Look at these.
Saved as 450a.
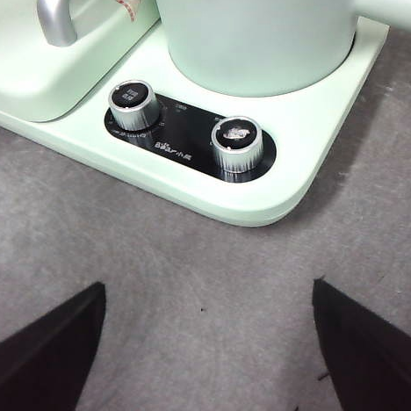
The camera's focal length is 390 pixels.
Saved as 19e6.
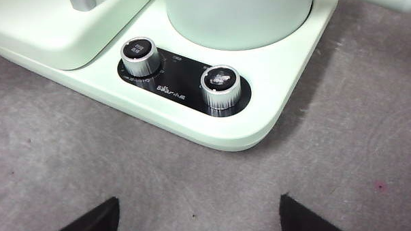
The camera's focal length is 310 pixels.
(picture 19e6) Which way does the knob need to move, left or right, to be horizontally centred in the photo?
right

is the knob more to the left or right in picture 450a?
left

